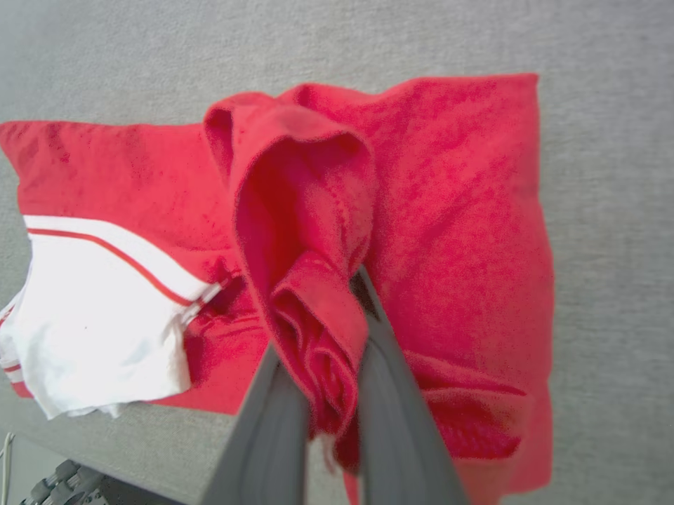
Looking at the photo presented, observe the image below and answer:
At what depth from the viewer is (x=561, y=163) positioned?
0.477 ft

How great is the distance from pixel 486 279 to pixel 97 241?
20.2cm

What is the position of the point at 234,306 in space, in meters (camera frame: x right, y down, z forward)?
(-0.052, 0.027, 0.172)

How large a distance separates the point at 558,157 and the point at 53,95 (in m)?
0.36

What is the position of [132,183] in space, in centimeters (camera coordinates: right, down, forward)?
(-12.1, -4.1, 19.8)

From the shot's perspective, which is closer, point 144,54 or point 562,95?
point 562,95

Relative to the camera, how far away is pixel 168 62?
0.23 m

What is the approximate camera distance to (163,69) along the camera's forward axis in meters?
0.23

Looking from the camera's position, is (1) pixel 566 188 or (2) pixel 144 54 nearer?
(1) pixel 566 188

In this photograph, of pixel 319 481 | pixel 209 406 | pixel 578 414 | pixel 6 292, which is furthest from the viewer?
pixel 6 292

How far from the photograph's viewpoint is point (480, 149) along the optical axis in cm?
14.2

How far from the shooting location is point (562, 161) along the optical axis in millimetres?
145

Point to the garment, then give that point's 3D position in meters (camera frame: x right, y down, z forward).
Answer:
(456,211), at (0.048, -0.017, 0.141)

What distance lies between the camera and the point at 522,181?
14.0 centimetres

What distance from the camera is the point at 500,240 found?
0.14 m

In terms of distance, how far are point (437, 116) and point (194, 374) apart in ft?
0.56

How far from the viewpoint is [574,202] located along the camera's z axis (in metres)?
0.14

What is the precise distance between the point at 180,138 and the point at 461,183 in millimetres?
157
